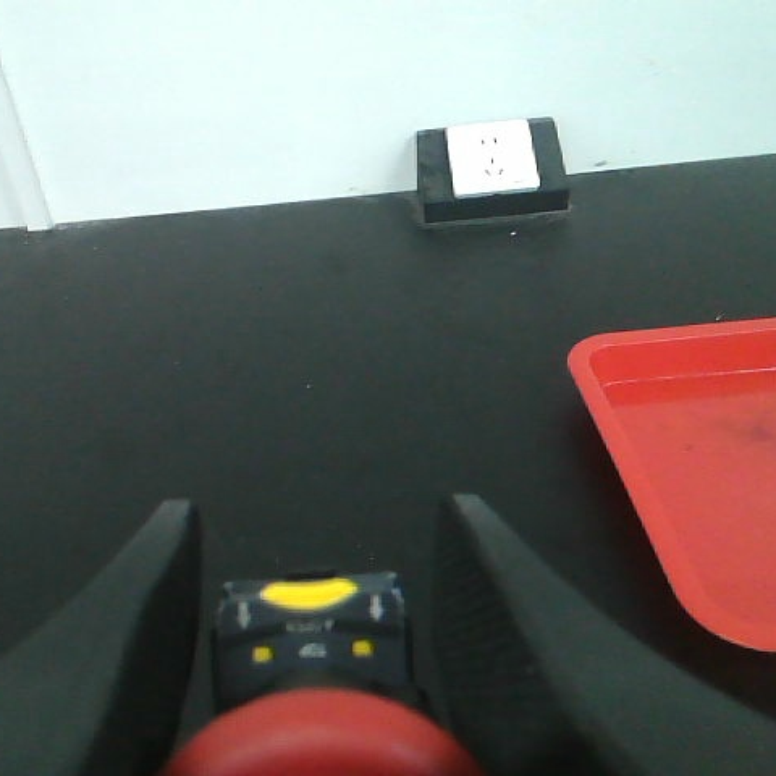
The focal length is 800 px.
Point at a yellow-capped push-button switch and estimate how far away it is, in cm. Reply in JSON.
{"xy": [312, 594], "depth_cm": 10.6}
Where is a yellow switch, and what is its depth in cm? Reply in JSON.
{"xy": [362, 647], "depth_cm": 9.8}
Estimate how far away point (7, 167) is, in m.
0.887
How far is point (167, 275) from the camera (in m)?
0.795
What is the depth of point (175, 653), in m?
0.098
